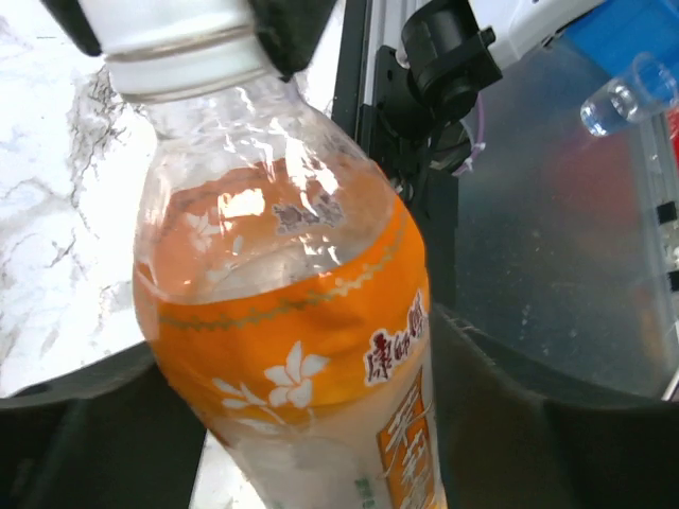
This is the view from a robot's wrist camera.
### What depth does the camera see the spot at (225, 353) at in mm? A rough figure will do.
About 63 millimetres

### Which is closer to where the photo was taken from, the spot at (378, 446) or the spot at (540, 169)?
The spot at (378, 446)

### How much farther away does the spot at (303, 462) sit than the spot at (268, 126) in mm? A rough figure will do.
About 25 millimetres

### Check whether the distance from the camera to the spot at (314, 319) is below 130 millimetres. (yes/no)
Yes

### I'd like the distance from the camera to the spot at (601, 368). [mm] A rough figure will do.
About 499 millimetres

### how far between the spot at (314, 319) and the spot at (601, 368)
[mm] A rough figure will do.
About 554 millimetres

